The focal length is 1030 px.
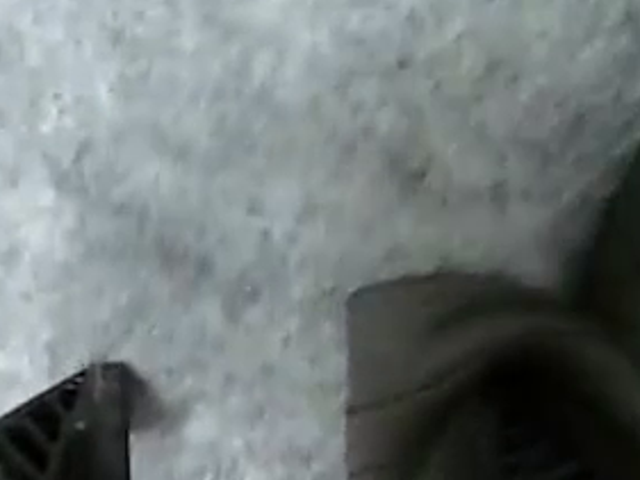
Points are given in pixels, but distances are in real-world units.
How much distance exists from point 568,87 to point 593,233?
16 millimetres

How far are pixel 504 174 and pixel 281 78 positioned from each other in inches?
1.04

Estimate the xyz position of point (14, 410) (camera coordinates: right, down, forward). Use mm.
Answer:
(-34, 19, 112)

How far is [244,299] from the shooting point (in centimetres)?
11.5

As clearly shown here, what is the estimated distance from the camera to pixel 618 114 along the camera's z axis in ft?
0.372

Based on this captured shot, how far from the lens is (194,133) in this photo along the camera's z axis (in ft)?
0.349

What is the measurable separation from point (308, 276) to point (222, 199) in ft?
0.044

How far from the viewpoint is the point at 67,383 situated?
11.4 cm

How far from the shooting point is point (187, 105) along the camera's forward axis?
105 mm

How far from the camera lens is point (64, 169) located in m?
0.106

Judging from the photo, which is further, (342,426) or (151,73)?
(342,426)

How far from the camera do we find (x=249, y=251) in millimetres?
113

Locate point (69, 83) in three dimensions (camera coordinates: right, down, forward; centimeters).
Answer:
(-2.5, -1.6, 10.2)

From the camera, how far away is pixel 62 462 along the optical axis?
0.107 m

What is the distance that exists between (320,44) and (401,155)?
0.050 ft

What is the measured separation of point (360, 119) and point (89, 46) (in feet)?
0.095

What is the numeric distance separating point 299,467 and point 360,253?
0.029m

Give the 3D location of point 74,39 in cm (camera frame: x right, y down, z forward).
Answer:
(-2.4, -2.0, 10.0)

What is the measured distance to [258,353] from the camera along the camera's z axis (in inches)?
4.65
